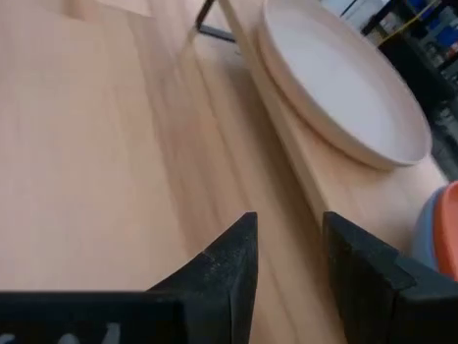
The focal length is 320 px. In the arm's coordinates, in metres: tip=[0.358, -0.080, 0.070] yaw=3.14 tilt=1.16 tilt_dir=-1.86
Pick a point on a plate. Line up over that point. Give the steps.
Plate: pixel (342, 86)
Going straight down, the gripper lands at: (194, 295)
Error right in the image ≈ 0.094 m
Error up in the image ≈ 0.192 m
Image right, in the arm's axes = (cos(yaw), sin(yaw)) = (cos(3.14), sin(3.14)) = (-1.000, 0.002)
Image up, in the arm's axes = (-sin(yaw), cos(yaw)) = (-0.002, -1.000)
Move = error right × image right + error up × image up = 0.094 × (-1.000, 0.002) + 0.192 × (-0.002, -1.000) = (-0.094, -0.192) m
Target = tip + move = (0.358, -0.080) + (-0.094, -0.192) = (0.264, -0.272) m
Length of the move = √((-0.094)² + (-0.192)²) = 0.214 m
Lined up already (within 0.02 m)? 0.214 ≥ 0.02, so no
